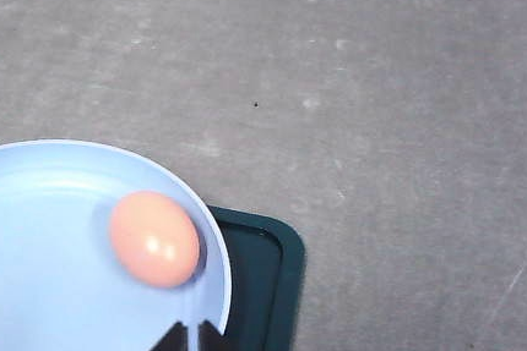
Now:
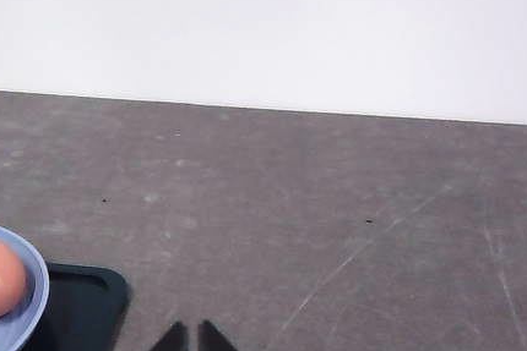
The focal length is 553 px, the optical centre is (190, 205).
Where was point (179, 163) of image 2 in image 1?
[339, 44]
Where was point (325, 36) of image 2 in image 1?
out of view
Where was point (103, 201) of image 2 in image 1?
[255, 105]
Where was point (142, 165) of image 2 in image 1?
[295, 48]
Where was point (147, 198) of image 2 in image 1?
[307, 103]
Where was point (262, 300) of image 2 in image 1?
[463, 273]
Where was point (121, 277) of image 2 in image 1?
[293, 230]
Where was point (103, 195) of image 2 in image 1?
[254, 95]
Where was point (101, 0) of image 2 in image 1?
out of view
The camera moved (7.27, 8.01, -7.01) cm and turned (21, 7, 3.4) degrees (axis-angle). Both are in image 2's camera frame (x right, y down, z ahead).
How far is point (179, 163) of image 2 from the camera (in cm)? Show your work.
Match in image 1: (339, 44)
Lens distortion: small
Corrected for the turn = (339, 44) rotated by (-21, -7, -3.4) degrees = (260, 247)
Shift in y = 247 - 163 = 84 px
Pixels from centre = 247 - 205 = 42 px
Depth = (focal length * move down - pixels from centre * move ahead) / shift = (553 * 8.01 - 42 * (-7.01)) / 84 = (4429.53 - (-294.42)) / 84 = 4723.95 / 84 = 56.2 cm
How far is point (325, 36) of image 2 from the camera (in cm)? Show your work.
Match in image 1: out of view, so can't triangulate
Depth ~ 67.6 cm
